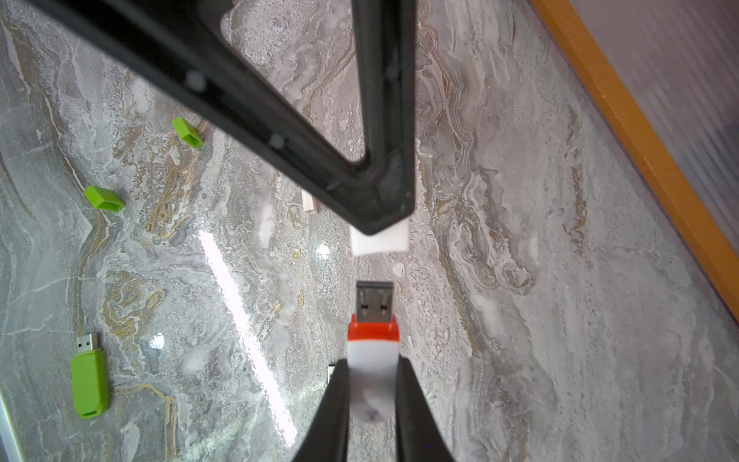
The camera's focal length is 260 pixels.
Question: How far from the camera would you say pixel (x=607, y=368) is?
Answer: roughly 20.9 cm

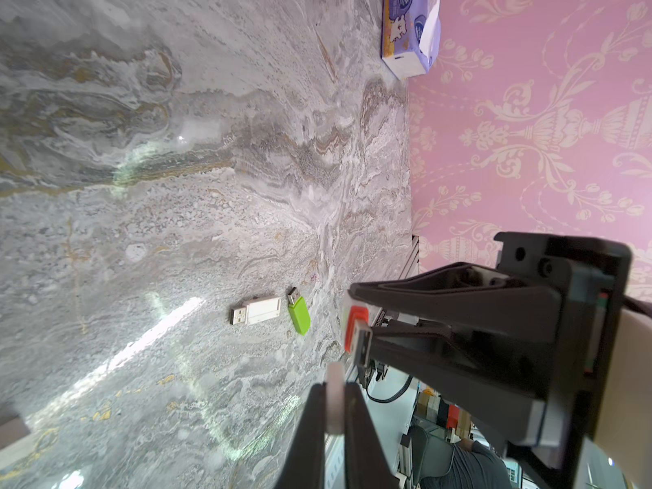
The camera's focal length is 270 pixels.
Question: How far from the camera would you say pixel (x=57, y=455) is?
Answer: roughly 14.2 cm

